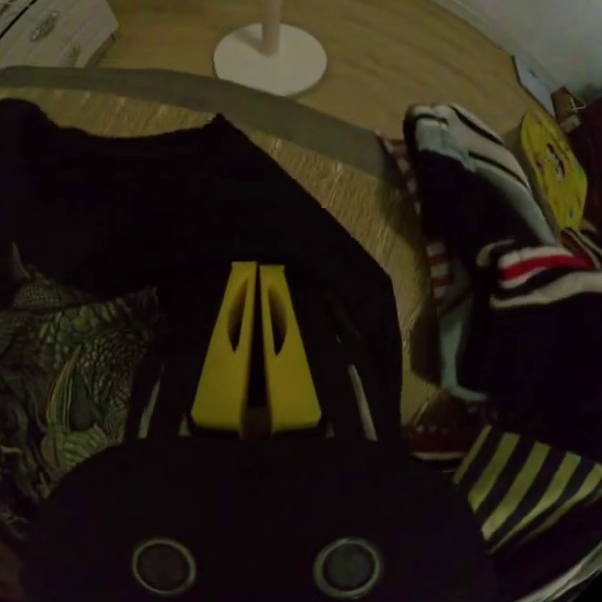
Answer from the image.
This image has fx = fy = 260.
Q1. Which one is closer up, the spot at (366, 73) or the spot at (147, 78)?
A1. Comparing the spot at (366, 73) and the spot at (147, 78), the smaller distance from the camera belongs to the spot at (147, 78).

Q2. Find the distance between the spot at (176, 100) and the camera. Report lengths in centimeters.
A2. The depth of the spot at (176, 100) is 20.8 centimetres.

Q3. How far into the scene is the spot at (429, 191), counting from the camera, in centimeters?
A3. Along the camera's viewing axis, the spot at (429, 191) is 21.3 centimetres out.

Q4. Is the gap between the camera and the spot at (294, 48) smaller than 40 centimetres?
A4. nope

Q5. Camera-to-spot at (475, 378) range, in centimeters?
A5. The camera sees the spot at (475, 378) at a depth of 23.6 centimetres.

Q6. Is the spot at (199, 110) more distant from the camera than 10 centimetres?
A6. yep

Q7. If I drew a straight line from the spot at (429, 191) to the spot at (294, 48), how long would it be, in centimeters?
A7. The actual distance between the spot at (429, 191) and the spot at (294, 48) is close to 112.2 centimetres.

